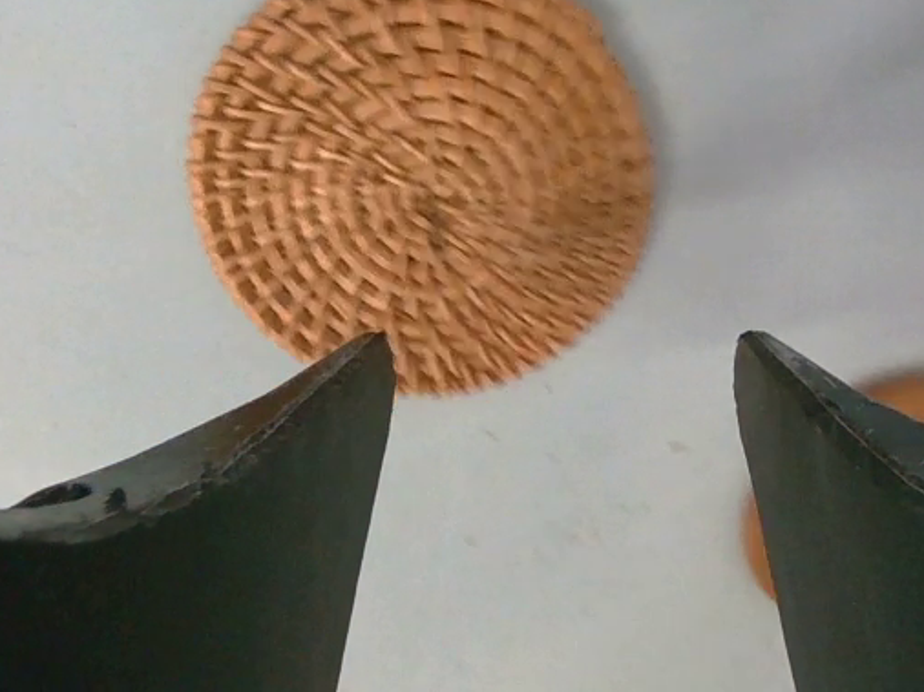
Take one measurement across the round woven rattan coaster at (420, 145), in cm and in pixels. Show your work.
True span ≈ 9.9 cm
Edge pixels: (202, 237), (638, 108)
Apparent span = √((638 − 202)² + (237 − 108)²) = 455 px
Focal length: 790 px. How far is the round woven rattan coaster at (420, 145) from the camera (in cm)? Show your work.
Depth = focal length × true span / apparent span = 790 × 9.9 / 455 = 17.2 cm
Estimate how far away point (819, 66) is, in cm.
17.8
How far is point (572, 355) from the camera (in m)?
0.199
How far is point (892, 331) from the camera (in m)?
0.211
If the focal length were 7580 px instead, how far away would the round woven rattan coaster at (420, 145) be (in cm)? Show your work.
Depth = focal length × true span / apparent span = 7580 × 9.9 / 455 = 164.9 cm
